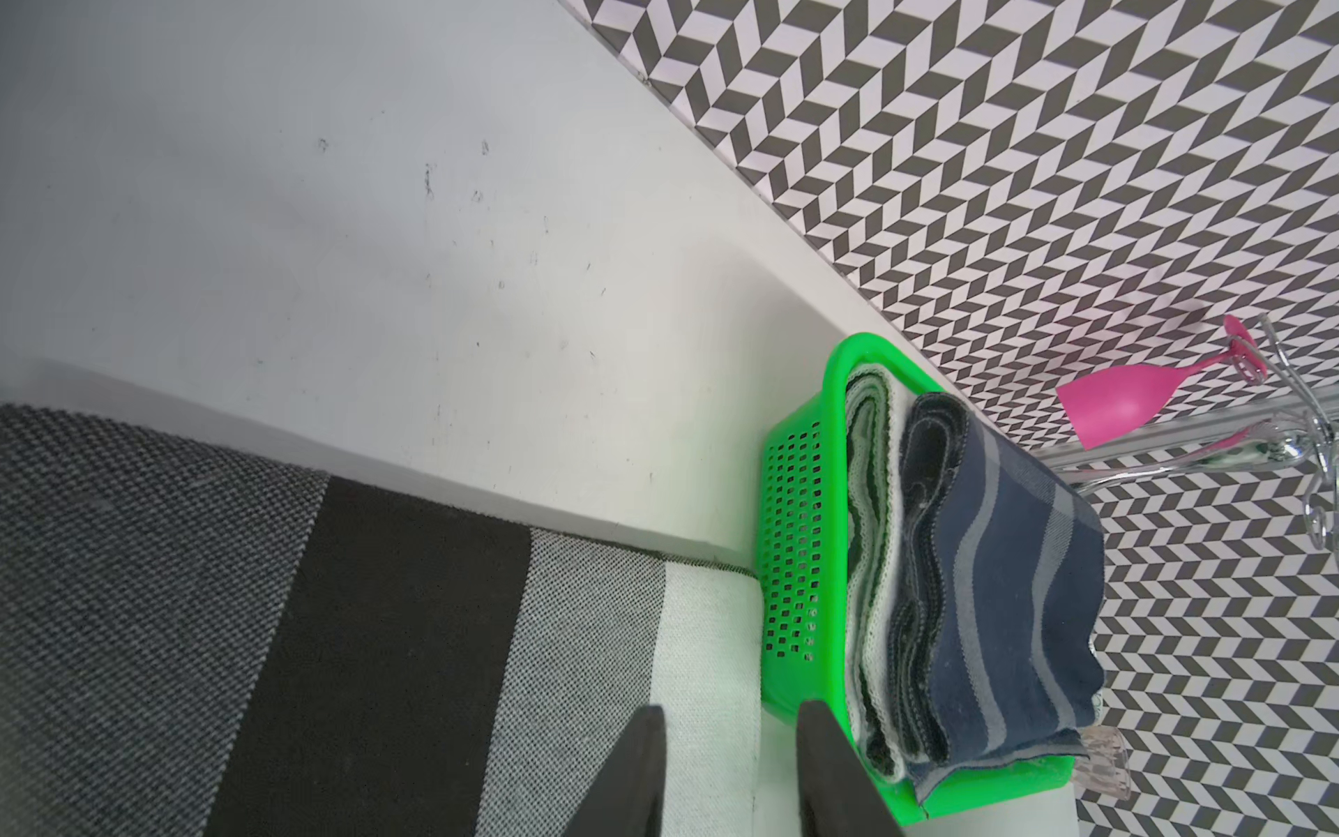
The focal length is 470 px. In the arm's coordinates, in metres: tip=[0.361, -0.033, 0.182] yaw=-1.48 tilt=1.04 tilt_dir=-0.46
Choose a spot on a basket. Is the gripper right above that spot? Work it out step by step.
Basket: pixel (794, 544)
Where the gripper would land: (462, 658)
Gap right in the picture ≈ 0.176 m
Gap up in the picture ≈ 0.054 m
Picture right, in the arm's axes = (cos(yaw), sin(yaw)) = (cos(-1.48), sin(-1.48)) = (0.091, -0.996)
Picture up, in the arm's axes = (-sin(yaw), cos(yaw)) = (0.996, 0.091)
Move = gap right × picture right + gap up × picture up = 0.176 × (0.091, -0.996) + 0.054 × (0.996, 0.091) = (0.070, -0.170) m
Goal = tip + move = (0.361, -0.033) + (0.070, -0.170) = (0.431, -0.203) m
Distance to move = √(0.070² + (-0.170)²) = 0.184 m
Lined up (within 0.02 m)? 0.184 ≥ 0.02, so no
